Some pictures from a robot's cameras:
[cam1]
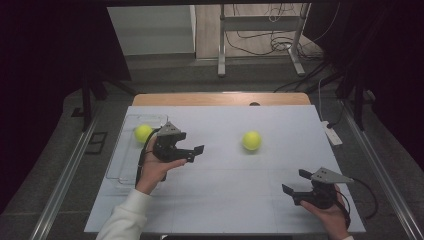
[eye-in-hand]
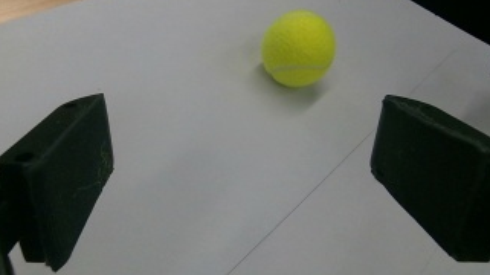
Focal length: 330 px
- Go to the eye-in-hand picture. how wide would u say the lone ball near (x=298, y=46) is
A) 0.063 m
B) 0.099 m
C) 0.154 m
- A)
